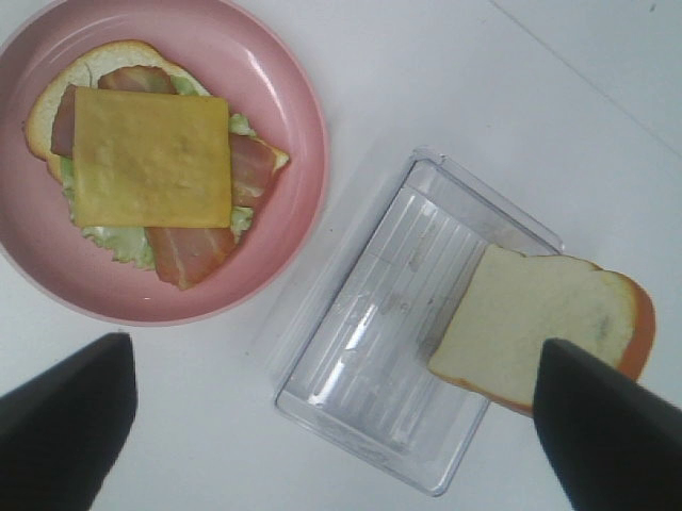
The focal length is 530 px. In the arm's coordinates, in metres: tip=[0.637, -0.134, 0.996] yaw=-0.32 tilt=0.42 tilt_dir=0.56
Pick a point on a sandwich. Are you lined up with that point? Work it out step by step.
Sandwich: at (166, 175)
Spot straight below the gripper: (231, 265)
Error right in the image: about -0.040 m
Error up in the image: about 0.057 m
Image right, in the arm's axes = (cos(yaw), sin(yaw)) = (cos(-0.32), sin(-0.32)) = (0.949, -0.315)
Image up, in the arm's axes = (-sin(yaw), cos(yaw)) = (0.315, 0.949)
Move = error right * image right + error up * image up = -0.040 * (0.949, -0.315) + 0.057 * (0.315, 0.949) = (-0.020, 0.067) m
Goal = tip + move = (0.637, -0.134) + (-0.020, 0.067) = (0.617, -0.067) m
Distance to move = sqrt((-0.020)^2 + 0.067^2) = 0.070 m
Lined up (within 0.02 m)? 0.070 >= 0.02, so no
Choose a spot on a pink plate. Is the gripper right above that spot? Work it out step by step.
Pink plate: at (211, 37)
Spot straight below the gripper: (231, 265)
Error right in the image: about -0.012 m
Error up in the image: about 0.149 m
Image right, in the arm's axes = (cos(yaw), sin(yaw)) = (cos(-0.32), sin(-0.32)) = (0.949, -0.315)
Image up, in the arm's axes = (-sin(yaw), cos(yaw)) = (0.315, 0.949)
Move = error right * image right + error up * image up = -0.012 * (0.949, -0.315) + 0.149 * (0.315, 0.949) = (0.036, 0.145) m
Goal = tip + move = (0.637, -0.134) + (0.036, 0.145) = (0.673, 0.011) m
Distance to move = sqrt(0.036^2 + 0.145^2) = 0.149 m
Lined up (within 0.02 m)? 0.149 >= 0.02, so no
